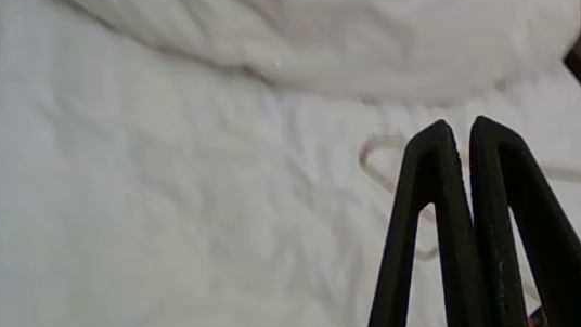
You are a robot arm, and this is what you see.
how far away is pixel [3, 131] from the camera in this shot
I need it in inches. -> Roughly 28.8 inches
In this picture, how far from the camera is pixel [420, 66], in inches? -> Roughly 36.5 inches
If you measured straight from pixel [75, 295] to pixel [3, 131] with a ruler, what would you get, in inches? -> Roughly 8.5 inches
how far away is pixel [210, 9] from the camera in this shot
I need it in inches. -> Roughly 34.9 inches
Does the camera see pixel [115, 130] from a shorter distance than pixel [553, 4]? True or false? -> True
